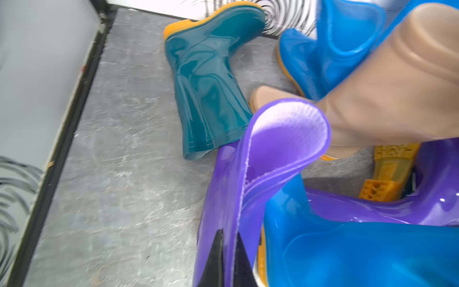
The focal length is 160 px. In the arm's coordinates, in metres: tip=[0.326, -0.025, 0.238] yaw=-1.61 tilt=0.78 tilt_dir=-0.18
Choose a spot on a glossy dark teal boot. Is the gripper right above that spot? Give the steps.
Glossy dark teal boot: pixel (201, 44)
Going straight down, the gripper lands at: (211, 209)
Error right in the image ≈ -0.032 m
Error up in the image ≈ 0.306 m
Image right, in the arm's axes = (cos(yaw), sin(yaw)) = (cos(-1.61), sin(-1.61)) = (-0.039, -0.999)
Image up, in the arm's axes = (-sin(yaw), cos(yaw)) = (0.999, -0.039)
Move = error right × image right + error up × image up = -0.032 × (-0.039, -0.999) + 0.306 × (0.999, -0.039) = (0.307, 0.020) m
Goal = tip + move = (0.326, -0.025) + (0.307, 0.020) = (0.633, -0.005) m
Distance to move = √(0.307² + 0.020²) = 0.308 m
Lined up (within 0.02 m)? 0.308 ≥ 0.02, so no
